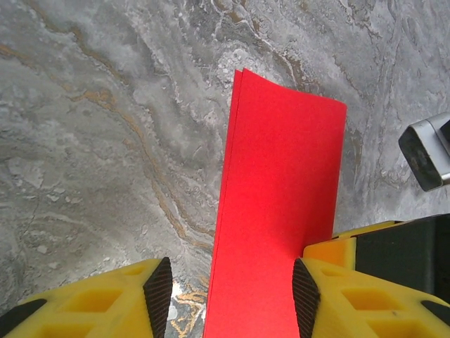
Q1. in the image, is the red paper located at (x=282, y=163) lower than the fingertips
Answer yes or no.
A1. No

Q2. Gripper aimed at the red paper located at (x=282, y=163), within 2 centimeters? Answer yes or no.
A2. No

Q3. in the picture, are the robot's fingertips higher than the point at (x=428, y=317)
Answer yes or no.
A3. Yes

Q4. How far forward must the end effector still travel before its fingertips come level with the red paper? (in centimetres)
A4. 8.4

